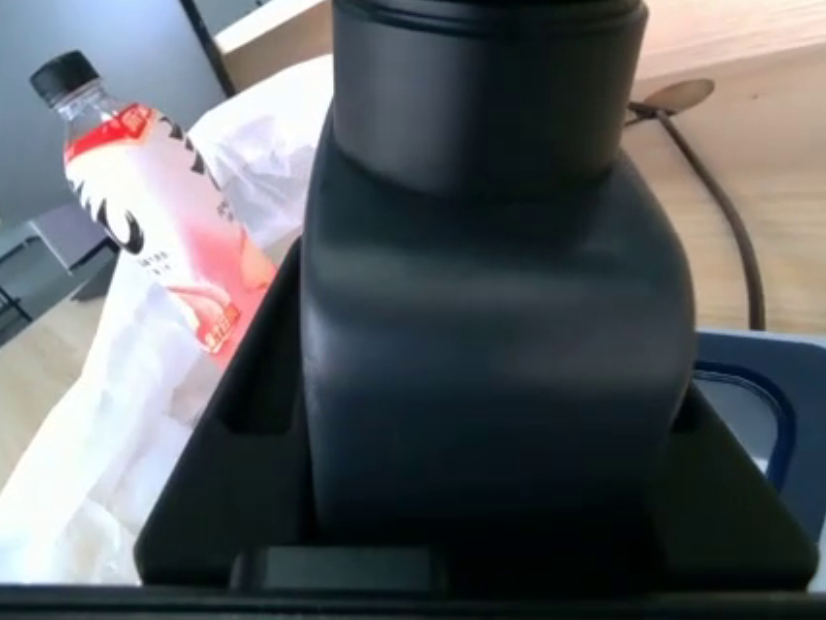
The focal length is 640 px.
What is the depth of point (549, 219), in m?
0.061
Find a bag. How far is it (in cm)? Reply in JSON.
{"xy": [57, 531], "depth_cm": 32.5}
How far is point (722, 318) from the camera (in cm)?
25.1
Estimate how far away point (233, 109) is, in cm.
38.8
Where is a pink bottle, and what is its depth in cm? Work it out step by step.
Position in the image: (134, 165)
Edges: (110, 235), (201, 159)
Span in the image = √((201 − 110)² + (235 − 159)²) = 119 px
Physical span ≈ 6.1 cm
Distance = focal length × physical span ÷ span in the image = 640 × 6.1 ÷ 119 = 32.8 cm
